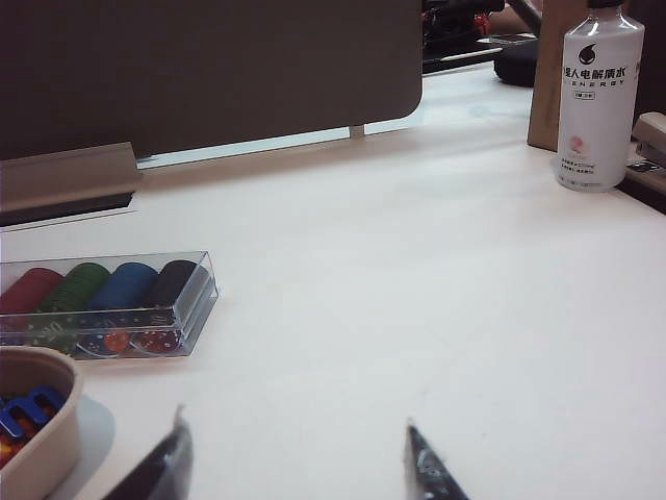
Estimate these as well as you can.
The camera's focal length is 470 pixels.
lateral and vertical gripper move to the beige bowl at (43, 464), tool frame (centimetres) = left: 13.8; down: 13.0
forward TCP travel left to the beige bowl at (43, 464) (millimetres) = 78
